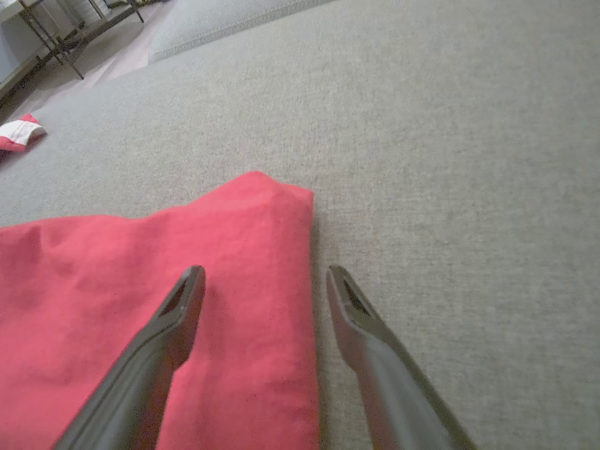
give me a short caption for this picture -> gripper over cloth on a grey surface
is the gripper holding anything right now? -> no, its jaws look open and empty
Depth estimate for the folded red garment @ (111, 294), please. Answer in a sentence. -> The distance from the camera to the folded red garment @ (111, 294) comes out to 11.4cm.
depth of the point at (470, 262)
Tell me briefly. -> The point at (470, 262) appears at a camera distance of 12.4cm.
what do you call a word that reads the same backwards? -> a palindrome
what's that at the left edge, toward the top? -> it looks like a bit of red and white fabric.
